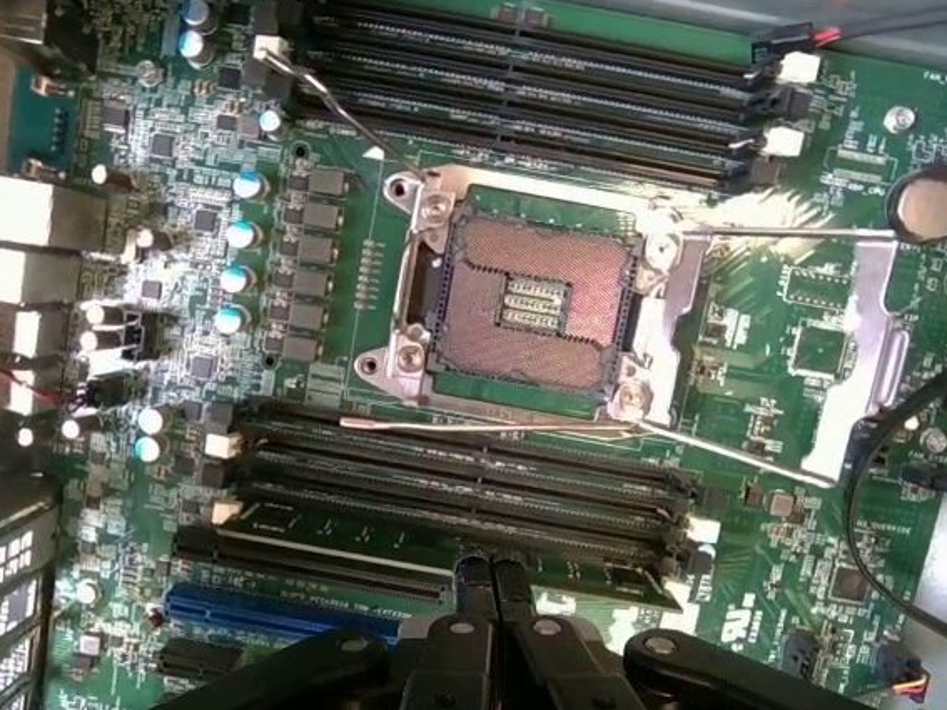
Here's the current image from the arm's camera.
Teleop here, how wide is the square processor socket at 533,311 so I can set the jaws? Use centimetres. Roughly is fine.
The square processor socket at 533,311: about 6 centimetres.
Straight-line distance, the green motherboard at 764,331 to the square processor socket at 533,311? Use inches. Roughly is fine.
That's roughly 3 inches.
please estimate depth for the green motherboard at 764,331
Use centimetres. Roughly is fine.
Estimated at 20 centimetres.
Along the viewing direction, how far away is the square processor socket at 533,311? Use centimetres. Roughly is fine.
Depth: 21 centimetres.
